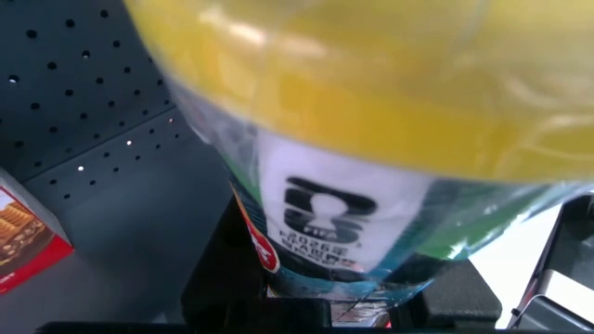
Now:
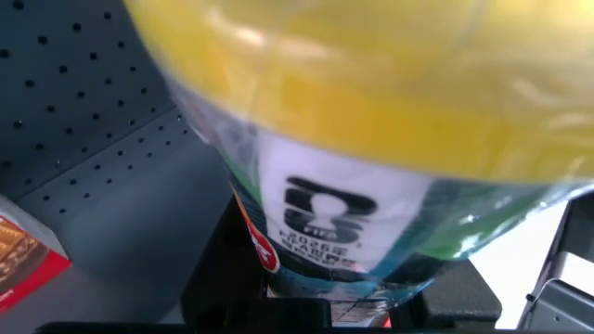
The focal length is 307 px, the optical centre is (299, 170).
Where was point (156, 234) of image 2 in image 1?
[160, 226]
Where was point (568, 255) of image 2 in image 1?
[553, 273]
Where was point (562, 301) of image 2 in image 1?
[546, 317]
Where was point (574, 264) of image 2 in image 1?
[559, 282]
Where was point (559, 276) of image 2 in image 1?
[544, 293]
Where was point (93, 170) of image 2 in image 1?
[102, 157]
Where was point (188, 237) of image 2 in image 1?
[193, 232]
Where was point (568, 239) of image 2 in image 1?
[554, 258]
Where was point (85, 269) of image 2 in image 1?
[88, 257]
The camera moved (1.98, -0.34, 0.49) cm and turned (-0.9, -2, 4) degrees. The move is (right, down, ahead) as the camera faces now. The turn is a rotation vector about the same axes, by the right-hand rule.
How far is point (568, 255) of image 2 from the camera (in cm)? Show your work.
In image 1: (553, 273)
Lens distortion: small
Corrected for the turn = (553, 273) rotated by (0.9, 2, -4) degrees = (577, 252)
Disparity in x = 577 - 568 = 9 px, too small to triangulate
Depth ≈ 48.6 cm
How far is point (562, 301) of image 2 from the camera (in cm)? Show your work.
In image 1: (546, 317)
Lens distortion: small
Corrected for the turn = (546, 317) rotated by (0.9, 2, -4) degrees = (572, 297)
Disparity in x = 572 - 562 = 10 px
Pixels from centre = 572 - 299 = 273 px
Depth = (focal length * move right - pixels from centre * move ahead) / disparity = (307 * 1.98 - 273 * 0.49) / 10 = (607.86 - 133.77) / 10 = 474.09 / 10 = 47.4 cm
